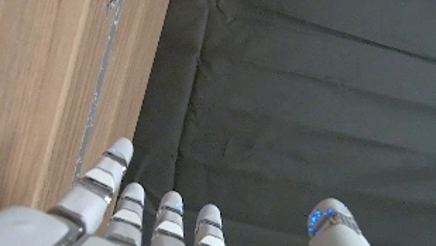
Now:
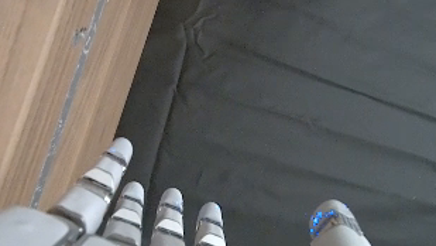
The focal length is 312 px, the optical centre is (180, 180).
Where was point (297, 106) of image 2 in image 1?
[325, 67]
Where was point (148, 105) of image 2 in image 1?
[173, 75]
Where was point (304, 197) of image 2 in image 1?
[332, 160]
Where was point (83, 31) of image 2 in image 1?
[113, 2]
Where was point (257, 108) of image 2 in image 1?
[283, 71]
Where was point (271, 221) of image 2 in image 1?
[299, 186]
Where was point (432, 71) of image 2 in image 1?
out of view
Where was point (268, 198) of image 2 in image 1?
[296, 163]
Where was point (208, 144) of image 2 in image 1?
[233, 112]
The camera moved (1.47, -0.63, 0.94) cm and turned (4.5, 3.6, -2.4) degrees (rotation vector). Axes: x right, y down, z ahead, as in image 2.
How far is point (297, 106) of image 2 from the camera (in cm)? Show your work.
In image 1: (325, 67)
Lens distortion: small, but non-square pixels can throw off triangulation
Depth ≈ 59.4 cm
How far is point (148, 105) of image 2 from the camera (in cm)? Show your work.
In image 1: (173, 75)
Lens distortion: small, but non-square pixels can throw off triangulation
Depth ≈ 57.3 cm
